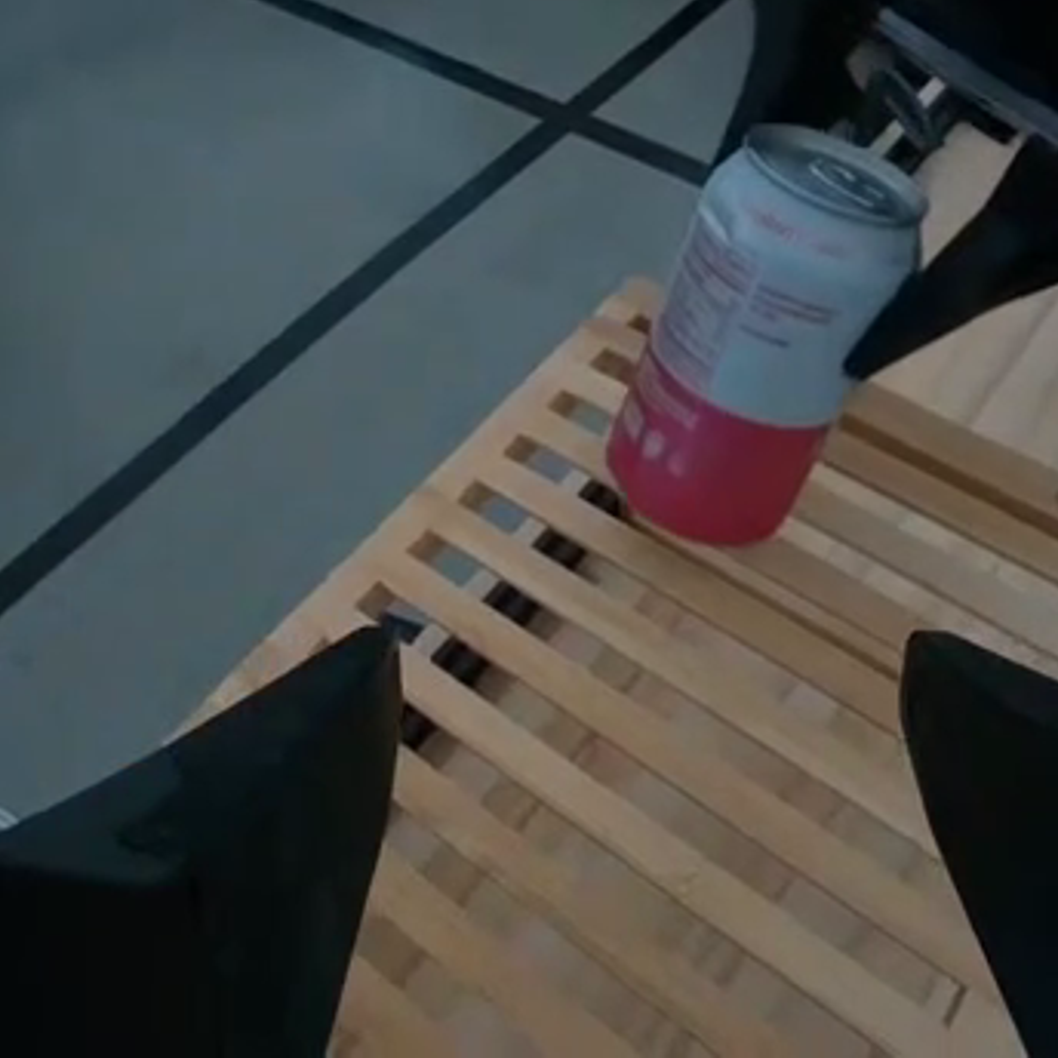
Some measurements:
### Do you know how wide the can is?
5.8 centimeters.

### The length of the can is what?
12.7 centimeters.

### Estimate the camera's range to the can.
27.7 centimeters.

